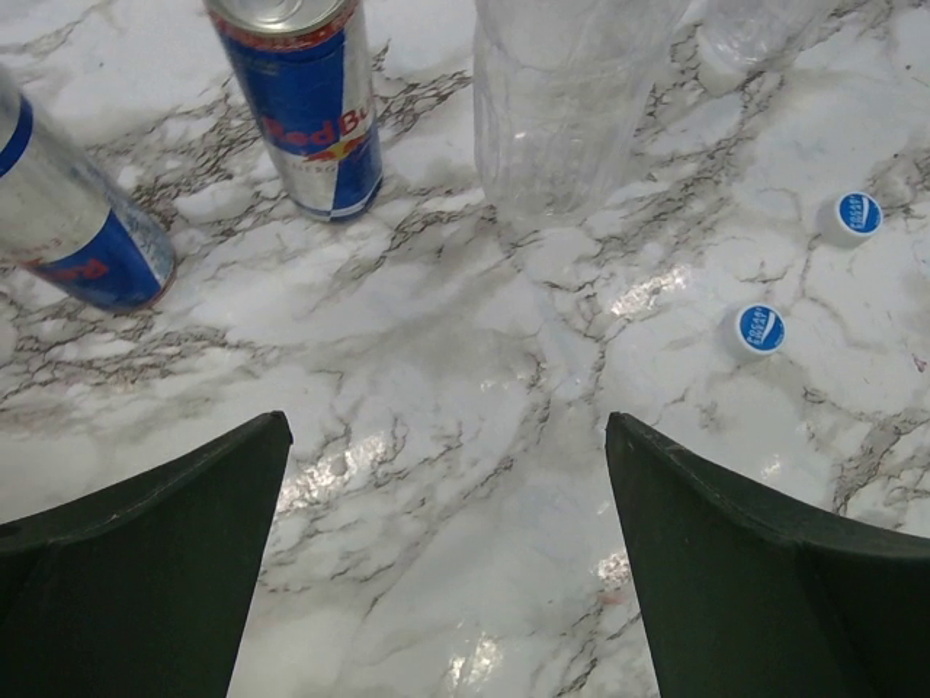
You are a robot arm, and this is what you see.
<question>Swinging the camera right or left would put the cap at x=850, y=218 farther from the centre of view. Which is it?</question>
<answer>Left.</answer>
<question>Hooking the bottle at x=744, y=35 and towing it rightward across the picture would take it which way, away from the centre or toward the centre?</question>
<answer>Away from the centre.</answer>
